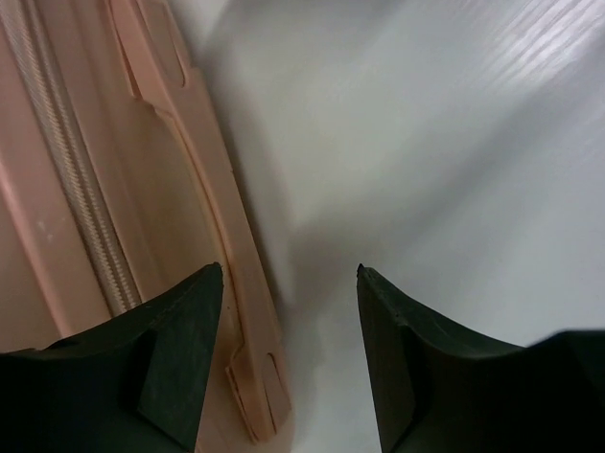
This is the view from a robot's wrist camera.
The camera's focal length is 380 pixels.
(1) Is it more than 0.1 metres from the camera to the surface at (339,427)? Return a boolean.
Solution: True
(2) Is it more than 0.03 metres from the camera to the surface at (154,418)? Return a boolean.
Solution: True
(3) Is it more than 0.087 metres from the camera to the surface at (472,239)? Return a boolean.
Solution: True
(4) Is it more than 0.12 metres from the camera to the surface at (280,127)? Return a boolean.
Solution: True
(5) Is it more than 0.1 metres from the camera to the surface at (301,40)? Return a boolean.
Solution: True
(6) Is it more than 0.13 metres from the camera to the surface at (121,125)? Return a boolean.
Solution: True
(7) Looking at this photo, what's the depth of the surface at (153,54)? Tell me briefly.
Solution: 0.176 metres.
(8) How far would I have to move to get from the surface at (339,427) to the surface at (121,125) in a straight line? Tell me briefly.
Solution: The distance is about 0.242 metres.
